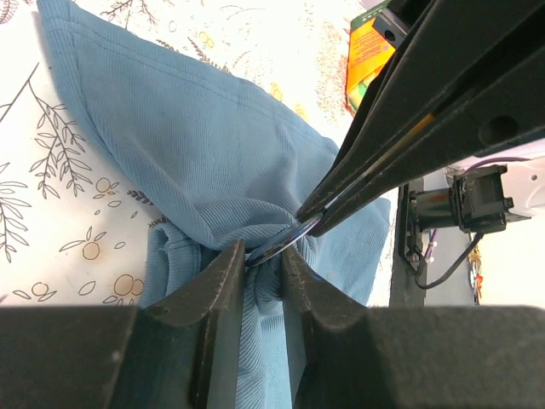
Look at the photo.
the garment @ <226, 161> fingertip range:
10.8 centimeters
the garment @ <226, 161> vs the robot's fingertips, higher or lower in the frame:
higher
